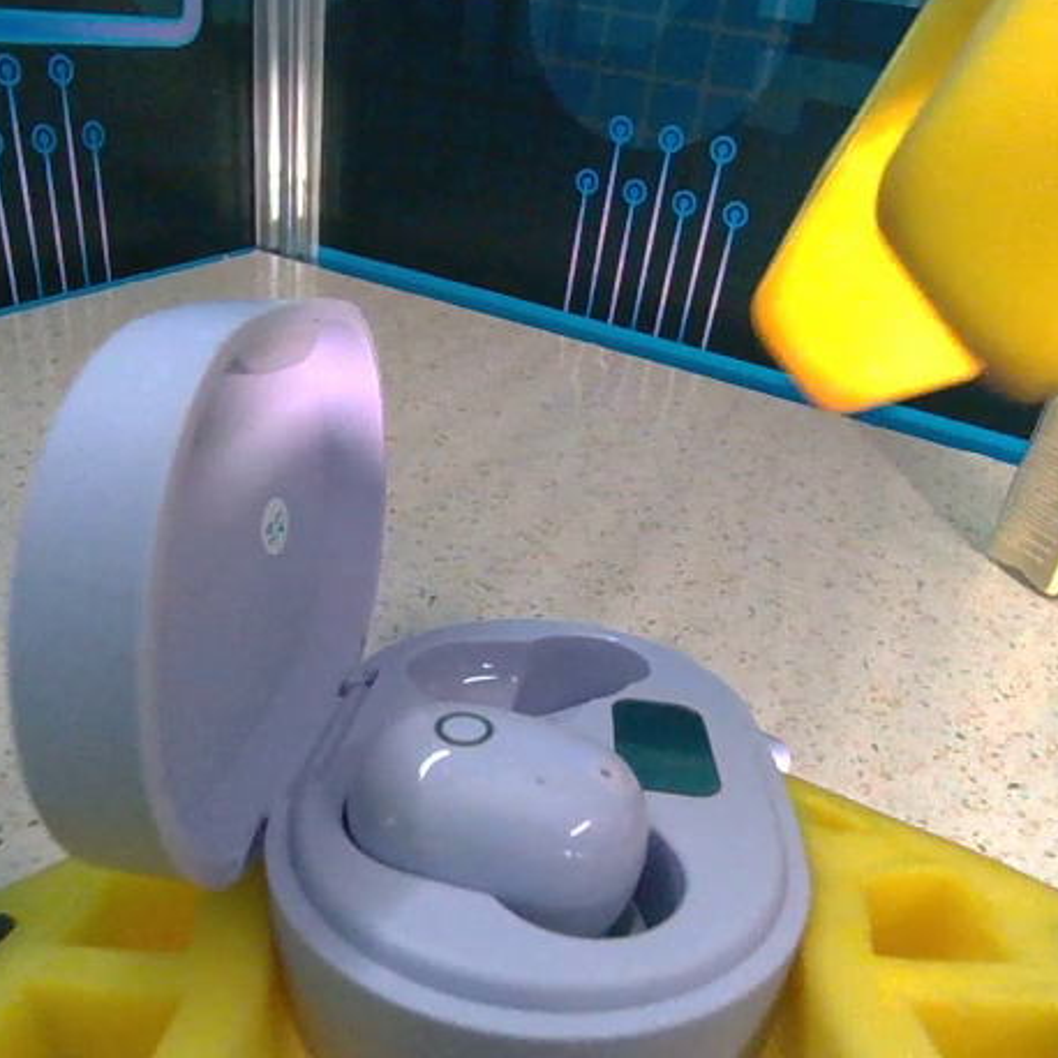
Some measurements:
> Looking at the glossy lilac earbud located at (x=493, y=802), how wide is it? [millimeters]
13 mm
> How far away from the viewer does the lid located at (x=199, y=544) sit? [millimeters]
62 mm
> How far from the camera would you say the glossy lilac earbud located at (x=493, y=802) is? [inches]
2.3 in
